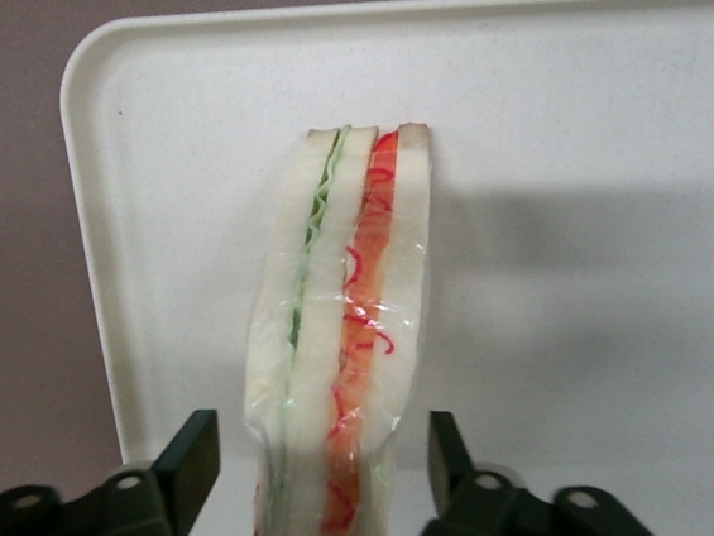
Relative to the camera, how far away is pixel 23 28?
0.20 meters

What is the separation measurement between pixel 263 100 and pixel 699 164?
0.16 meters

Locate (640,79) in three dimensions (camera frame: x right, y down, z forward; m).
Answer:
(0.098, -0.066, 0.168)

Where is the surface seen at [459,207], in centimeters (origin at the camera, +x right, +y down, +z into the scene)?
(4.0, -2.3, 18.9)

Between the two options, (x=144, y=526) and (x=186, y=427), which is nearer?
(x=144, y=526)

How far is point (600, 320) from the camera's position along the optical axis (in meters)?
0.19

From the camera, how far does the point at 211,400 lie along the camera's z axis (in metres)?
0.23

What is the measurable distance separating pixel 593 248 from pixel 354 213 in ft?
0.32

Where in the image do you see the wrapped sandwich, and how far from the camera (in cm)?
[346,304], 13.2 cm

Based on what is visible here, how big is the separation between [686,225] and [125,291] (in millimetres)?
231

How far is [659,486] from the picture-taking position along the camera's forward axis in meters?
0.21

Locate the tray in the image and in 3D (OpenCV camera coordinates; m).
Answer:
(586,151), at (0.084, -0.043, 0.177)

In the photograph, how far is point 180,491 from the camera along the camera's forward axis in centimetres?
12.1

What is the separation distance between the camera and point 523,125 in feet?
0.58

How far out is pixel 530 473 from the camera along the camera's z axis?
0.21 m

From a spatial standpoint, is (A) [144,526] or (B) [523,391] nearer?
(A) [144,526]

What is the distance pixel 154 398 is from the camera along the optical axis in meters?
0.23

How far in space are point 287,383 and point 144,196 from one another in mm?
123
